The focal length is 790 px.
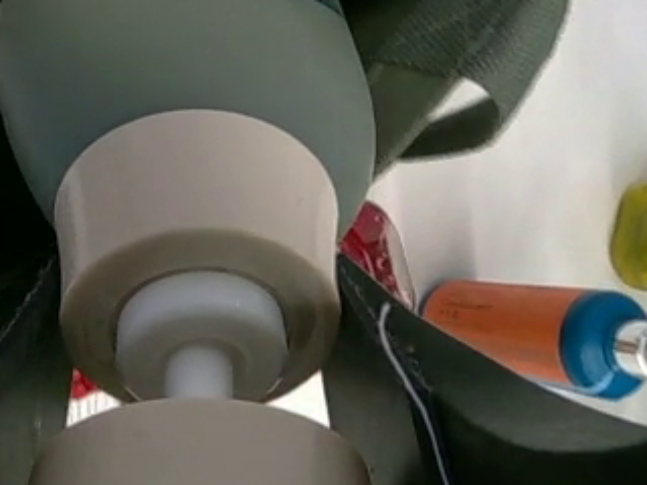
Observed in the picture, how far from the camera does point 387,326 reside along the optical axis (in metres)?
0.105

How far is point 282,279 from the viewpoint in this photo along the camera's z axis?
0.367 ft

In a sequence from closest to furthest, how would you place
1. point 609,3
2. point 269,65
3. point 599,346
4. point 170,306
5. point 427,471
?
point 427,471
point 170,306
point 269,65
point 599,346
point 609,3

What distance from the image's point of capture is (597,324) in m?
0.426

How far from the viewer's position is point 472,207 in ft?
1.841

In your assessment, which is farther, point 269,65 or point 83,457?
point 269,65

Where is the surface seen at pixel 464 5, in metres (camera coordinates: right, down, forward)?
(0.036, -0.061, 0.204)

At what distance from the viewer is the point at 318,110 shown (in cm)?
13.7

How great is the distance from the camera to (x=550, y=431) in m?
0.069

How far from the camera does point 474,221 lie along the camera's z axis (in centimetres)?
56.2

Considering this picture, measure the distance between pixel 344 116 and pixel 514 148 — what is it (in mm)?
458

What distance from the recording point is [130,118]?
12.1 cm

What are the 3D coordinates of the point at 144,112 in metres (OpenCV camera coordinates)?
(-0.028, -0.021, 0.121)

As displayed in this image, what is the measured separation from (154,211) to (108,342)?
0.073 feet

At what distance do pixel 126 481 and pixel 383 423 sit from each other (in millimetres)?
31

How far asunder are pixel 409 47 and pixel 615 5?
1.605ft

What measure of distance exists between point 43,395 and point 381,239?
374 mm

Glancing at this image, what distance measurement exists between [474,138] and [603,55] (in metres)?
0.466

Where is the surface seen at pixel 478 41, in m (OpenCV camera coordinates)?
(0.037, -0.049, 0.194)

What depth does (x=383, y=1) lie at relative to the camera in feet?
0.778

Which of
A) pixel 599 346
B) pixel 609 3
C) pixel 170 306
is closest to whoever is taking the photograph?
pixel 170 306

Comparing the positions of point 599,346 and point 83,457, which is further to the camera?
point 599,346
